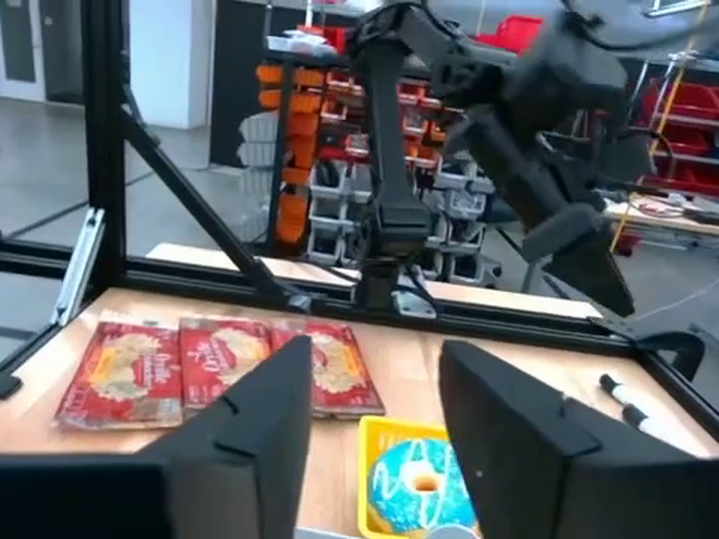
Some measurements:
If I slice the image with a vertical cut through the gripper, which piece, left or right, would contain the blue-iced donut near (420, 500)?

right

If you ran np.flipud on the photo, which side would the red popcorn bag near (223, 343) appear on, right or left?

left

